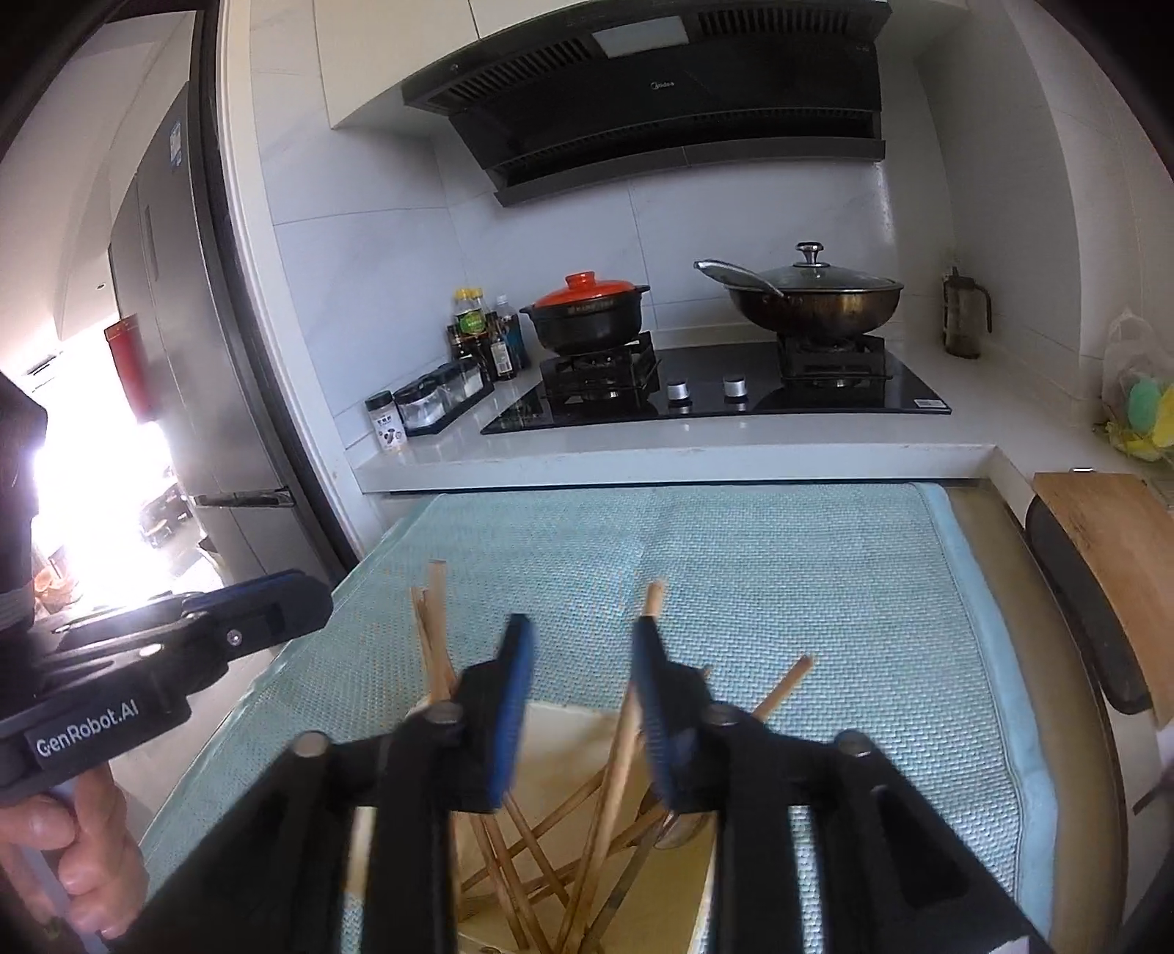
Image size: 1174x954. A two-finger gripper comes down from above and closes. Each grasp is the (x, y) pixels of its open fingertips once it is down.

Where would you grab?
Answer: [[764, 689], [802, 732]]

